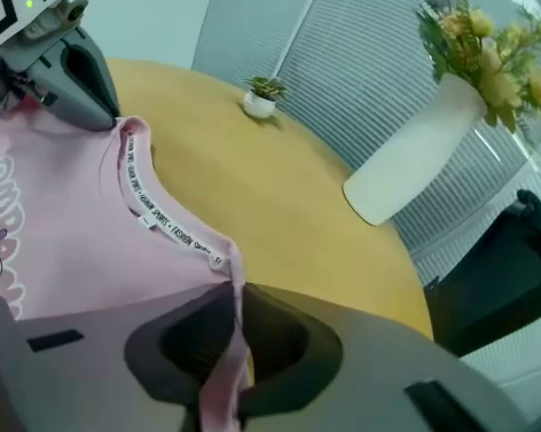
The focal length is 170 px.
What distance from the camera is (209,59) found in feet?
3.29

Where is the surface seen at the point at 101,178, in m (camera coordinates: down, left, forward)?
(-0.027, 0.131, 0.094)

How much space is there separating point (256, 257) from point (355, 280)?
11.5cm

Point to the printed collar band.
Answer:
[154, 206]

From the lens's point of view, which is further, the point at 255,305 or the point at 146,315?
the point at 255,305

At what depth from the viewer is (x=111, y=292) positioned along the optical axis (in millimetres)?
86

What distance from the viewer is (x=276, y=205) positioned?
0.18 m

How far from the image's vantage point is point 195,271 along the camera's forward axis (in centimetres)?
10.7

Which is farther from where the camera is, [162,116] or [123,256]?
[162,116]

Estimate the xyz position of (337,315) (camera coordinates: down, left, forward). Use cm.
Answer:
(4.5, -3.1, 7.3)

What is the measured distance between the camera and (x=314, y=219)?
20.0cm

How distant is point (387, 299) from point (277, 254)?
0.15 metres

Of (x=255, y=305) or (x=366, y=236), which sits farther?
(x=366, y=236)

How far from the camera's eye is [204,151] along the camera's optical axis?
0.18 meters

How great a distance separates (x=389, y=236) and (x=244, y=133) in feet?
0.95

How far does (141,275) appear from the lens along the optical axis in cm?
9.3

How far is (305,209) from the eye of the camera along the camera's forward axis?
0.20 m

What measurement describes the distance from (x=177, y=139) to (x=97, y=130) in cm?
8.7
